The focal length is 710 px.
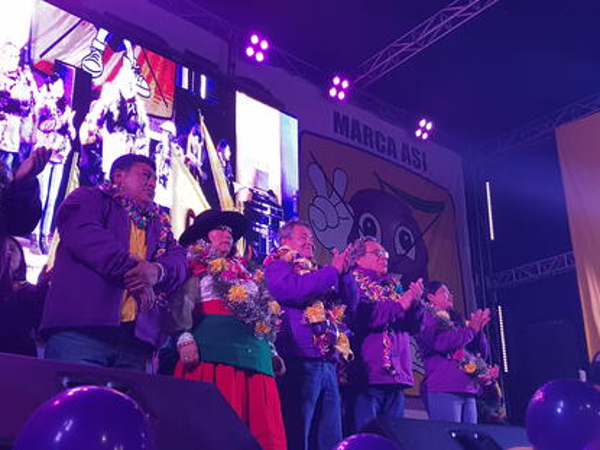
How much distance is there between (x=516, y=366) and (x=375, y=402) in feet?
15.2

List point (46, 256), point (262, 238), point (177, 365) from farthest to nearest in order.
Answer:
point (262, 238) > point (46, 256) > point (177, 365)

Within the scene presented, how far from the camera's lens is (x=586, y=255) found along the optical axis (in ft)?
25.9

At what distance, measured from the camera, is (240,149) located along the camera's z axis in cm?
585

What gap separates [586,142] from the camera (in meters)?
8.25

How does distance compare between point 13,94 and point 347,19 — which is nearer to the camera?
point 13,94

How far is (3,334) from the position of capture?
3.30 meters

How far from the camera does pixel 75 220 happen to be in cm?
284

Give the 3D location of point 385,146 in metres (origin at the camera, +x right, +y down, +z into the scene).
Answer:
(0.99, -0.90, 8.20)

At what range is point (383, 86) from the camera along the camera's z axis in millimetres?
8290

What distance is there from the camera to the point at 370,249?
4.68 meters

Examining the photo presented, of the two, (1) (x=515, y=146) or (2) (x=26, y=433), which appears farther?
(1) (x=515, y=146)

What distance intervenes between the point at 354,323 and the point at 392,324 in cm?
29

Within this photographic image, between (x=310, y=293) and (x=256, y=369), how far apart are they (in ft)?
2.12

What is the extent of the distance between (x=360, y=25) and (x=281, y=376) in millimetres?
4574

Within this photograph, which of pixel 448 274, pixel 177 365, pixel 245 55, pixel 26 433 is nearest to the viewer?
pixel 26 433

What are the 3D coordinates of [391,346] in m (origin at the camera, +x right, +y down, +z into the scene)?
(0.55, 0.74, 4.29)

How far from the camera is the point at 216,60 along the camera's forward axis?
6495mm

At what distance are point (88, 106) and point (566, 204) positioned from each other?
19.4 feet

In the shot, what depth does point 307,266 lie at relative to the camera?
12.8 ft

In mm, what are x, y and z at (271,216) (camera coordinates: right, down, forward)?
(-239, -72, 5859)

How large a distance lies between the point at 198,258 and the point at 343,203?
3946 millimetres

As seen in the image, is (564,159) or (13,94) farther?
(564,159)
